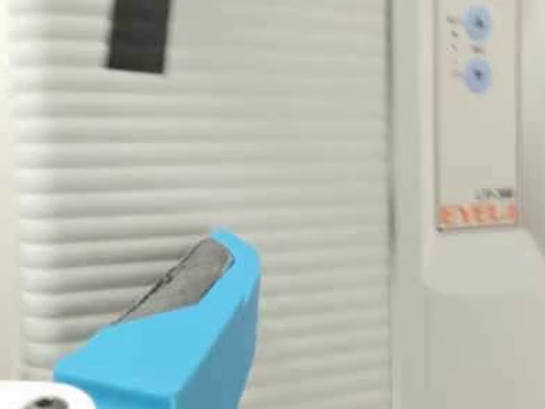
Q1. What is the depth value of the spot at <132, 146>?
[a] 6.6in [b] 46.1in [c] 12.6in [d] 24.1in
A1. a

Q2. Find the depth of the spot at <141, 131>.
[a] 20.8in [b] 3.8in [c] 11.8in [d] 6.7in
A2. d

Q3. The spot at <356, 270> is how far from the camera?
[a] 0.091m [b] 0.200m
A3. b

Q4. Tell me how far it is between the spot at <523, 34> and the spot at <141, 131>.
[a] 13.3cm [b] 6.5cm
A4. a

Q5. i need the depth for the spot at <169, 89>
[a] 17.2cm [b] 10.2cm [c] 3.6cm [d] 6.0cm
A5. a

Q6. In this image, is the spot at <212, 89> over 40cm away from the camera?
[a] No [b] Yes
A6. a

